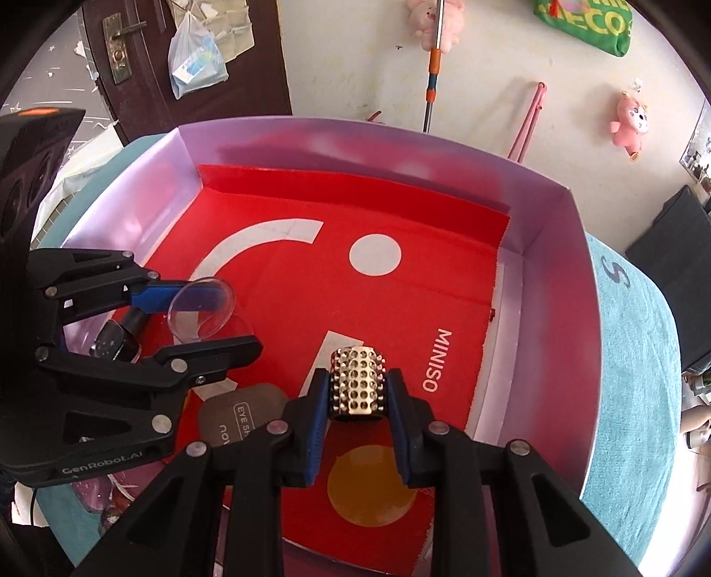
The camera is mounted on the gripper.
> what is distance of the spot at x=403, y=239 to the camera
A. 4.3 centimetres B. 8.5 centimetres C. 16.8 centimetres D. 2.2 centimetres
C
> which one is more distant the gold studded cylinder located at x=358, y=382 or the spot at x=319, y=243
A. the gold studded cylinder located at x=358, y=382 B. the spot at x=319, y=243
B
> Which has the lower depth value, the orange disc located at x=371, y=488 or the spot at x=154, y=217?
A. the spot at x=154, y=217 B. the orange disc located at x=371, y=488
B
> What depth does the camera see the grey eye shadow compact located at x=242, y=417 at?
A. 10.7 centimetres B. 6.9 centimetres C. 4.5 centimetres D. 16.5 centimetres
A
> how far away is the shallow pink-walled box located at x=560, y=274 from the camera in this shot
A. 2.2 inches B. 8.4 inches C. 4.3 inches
C
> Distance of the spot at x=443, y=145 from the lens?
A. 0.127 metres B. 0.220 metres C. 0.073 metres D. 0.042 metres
A
